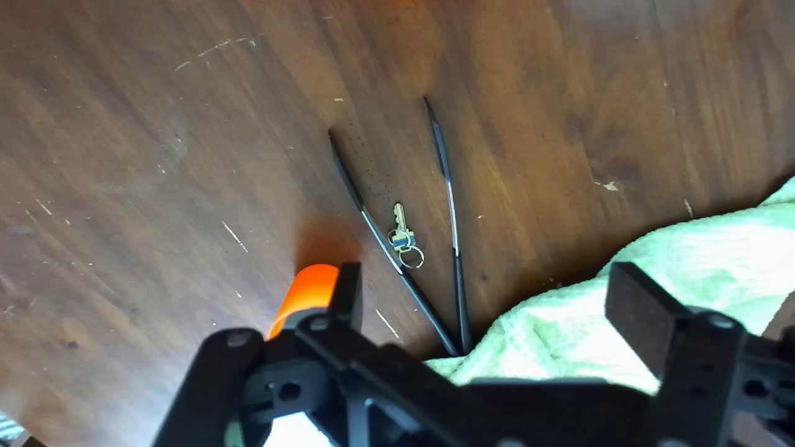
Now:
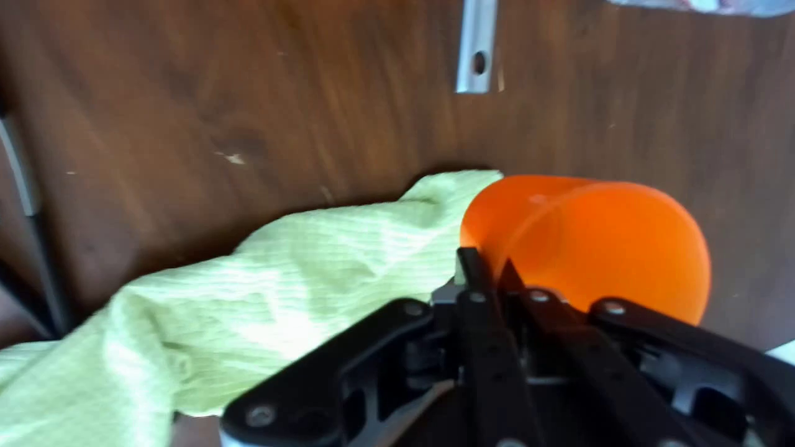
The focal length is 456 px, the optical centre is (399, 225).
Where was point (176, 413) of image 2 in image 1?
hidden
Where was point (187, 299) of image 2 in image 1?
[568, 316]
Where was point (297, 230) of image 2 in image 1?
[665, 244]
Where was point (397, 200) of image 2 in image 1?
[760, 204]
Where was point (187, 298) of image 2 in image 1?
[568, 315]
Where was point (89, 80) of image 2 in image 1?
[506, 139]
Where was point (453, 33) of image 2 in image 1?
out of view
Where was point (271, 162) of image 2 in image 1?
[641, 185]
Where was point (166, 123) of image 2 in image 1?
[559, 164]
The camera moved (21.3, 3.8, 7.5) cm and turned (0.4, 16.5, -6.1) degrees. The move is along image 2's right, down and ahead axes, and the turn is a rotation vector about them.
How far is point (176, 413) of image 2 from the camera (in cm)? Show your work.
Same point in image 1: hidden, so can't triangulate
Depth ≈ 46.7 cm
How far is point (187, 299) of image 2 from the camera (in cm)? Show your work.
Same point in image 1: (568, 316)
Lens distortion: small
Corrected for the turn = (568, 316) rotated by (-0.4, -16.5, 6.1) degrees = (420, 324)
Disparity in x = 420 − 187 = 233 px
Pixels from centre = 420 − 399 = 21 px
Depth = (focal length × move right − pixels from centre × move ahead) ÷ disparity = (456 × 21.3 − 21 × 7.5) ÷ 233 = (9712.8 − 157.5) ÷ 233 = 9555.3 ÷ 233 = 41.0 cm
